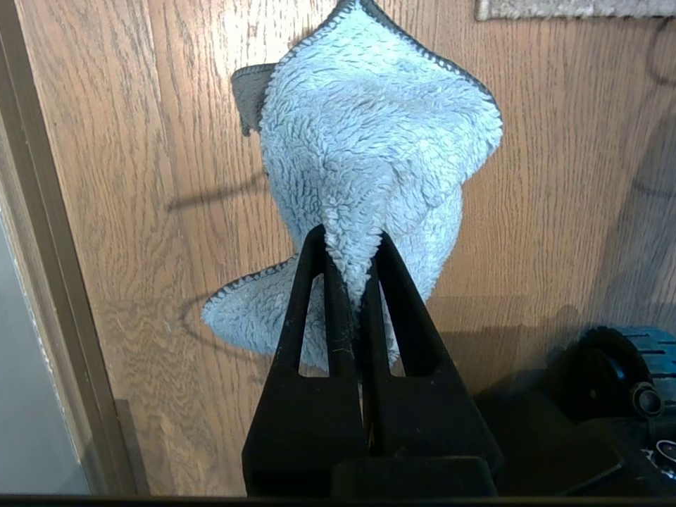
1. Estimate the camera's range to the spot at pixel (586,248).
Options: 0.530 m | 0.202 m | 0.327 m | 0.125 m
0.530 m
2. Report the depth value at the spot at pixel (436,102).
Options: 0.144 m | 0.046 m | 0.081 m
0.144 m
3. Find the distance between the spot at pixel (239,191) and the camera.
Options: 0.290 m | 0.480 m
0.480 m
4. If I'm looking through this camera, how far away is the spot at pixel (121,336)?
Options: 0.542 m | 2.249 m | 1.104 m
0.542 m
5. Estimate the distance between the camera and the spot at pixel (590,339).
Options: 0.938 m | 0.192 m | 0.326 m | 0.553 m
0.553 m
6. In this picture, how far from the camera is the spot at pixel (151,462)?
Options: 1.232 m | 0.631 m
0.631 m
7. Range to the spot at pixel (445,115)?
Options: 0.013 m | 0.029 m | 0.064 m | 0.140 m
0.140 m
